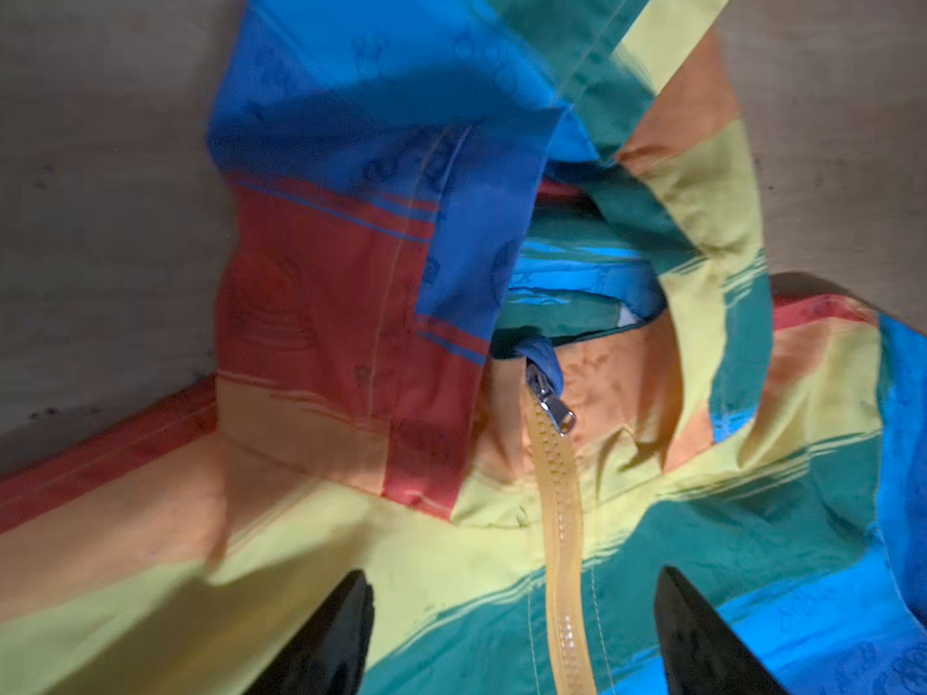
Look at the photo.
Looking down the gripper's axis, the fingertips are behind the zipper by 7.0 centimetres.
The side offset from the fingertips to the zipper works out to 1.9 centimetres to the right.
